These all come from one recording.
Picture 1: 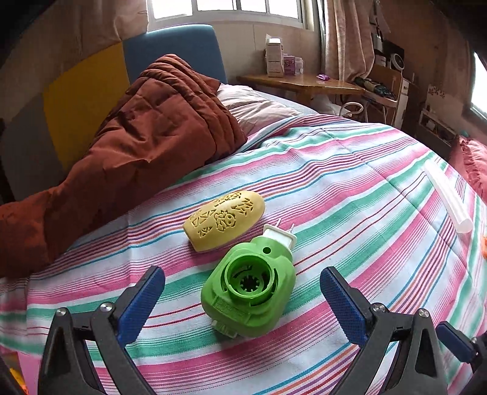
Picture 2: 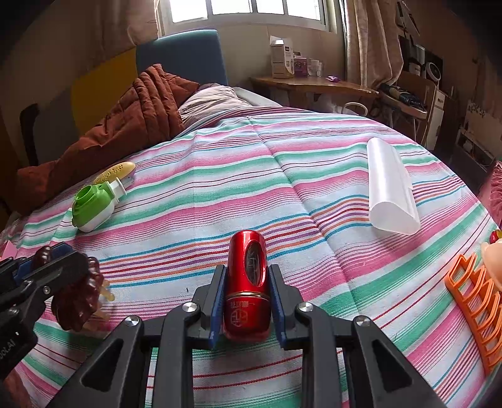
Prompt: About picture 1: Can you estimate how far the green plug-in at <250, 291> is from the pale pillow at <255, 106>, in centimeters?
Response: They're about 36.4 cm apart.

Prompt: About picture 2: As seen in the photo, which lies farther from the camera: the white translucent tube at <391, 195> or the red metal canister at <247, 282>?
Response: That's the white translucent tube.

